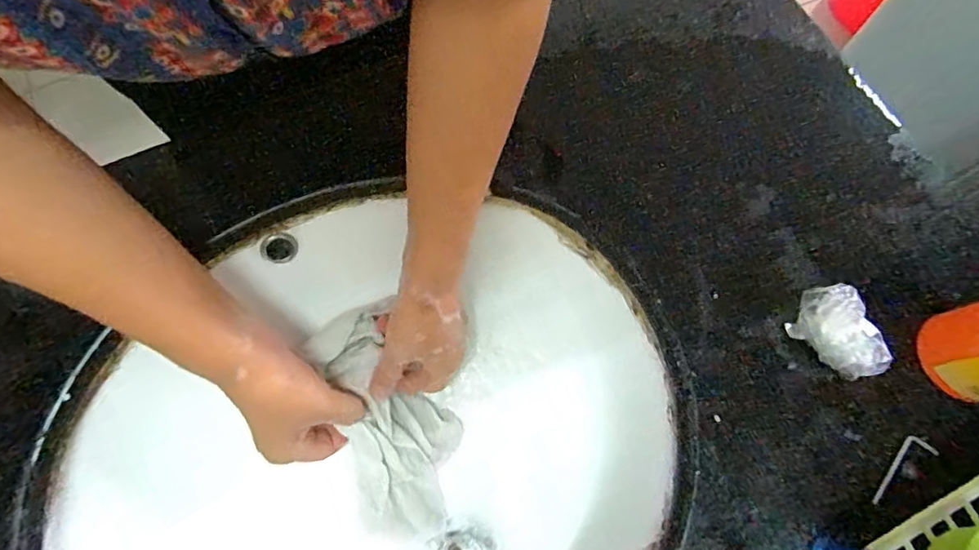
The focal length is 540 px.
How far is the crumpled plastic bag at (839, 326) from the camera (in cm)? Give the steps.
Opposite edges: (801, 296), (890, 366)
Real size ≈ 7.2 cm
Size in pixels = √((890 - 801)² + (366 - 296)²) = 113 px
Distance = focal length · real size / size in pixels = 540 · 7.2 / 113 = 34.4 cm
